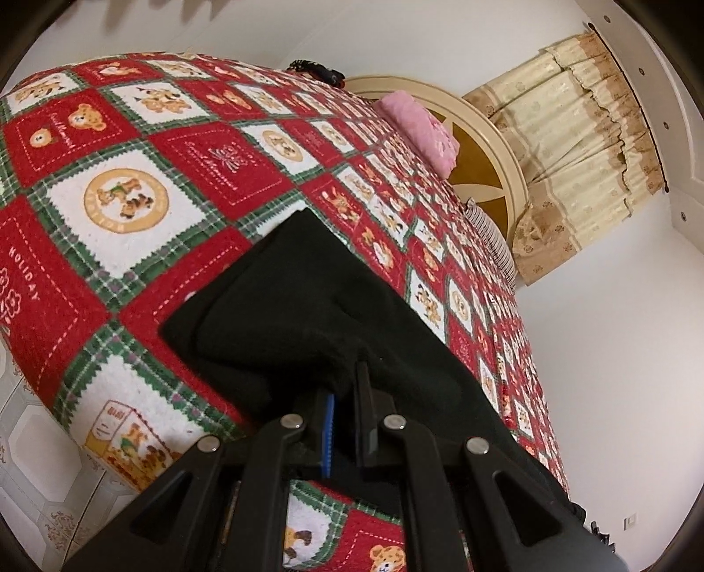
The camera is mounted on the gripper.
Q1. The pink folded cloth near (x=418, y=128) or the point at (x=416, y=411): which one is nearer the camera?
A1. The point at (x=416, y=411), I think.

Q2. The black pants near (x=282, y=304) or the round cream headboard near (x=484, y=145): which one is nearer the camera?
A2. The black pants, I think.

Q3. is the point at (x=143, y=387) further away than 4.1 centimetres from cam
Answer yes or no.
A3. yes

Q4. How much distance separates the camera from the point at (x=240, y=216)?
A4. Depth: 16.4 centimetres.

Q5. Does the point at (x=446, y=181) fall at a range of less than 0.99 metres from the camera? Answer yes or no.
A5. no

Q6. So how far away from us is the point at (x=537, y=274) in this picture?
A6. Roughly 172.9 centimetres.

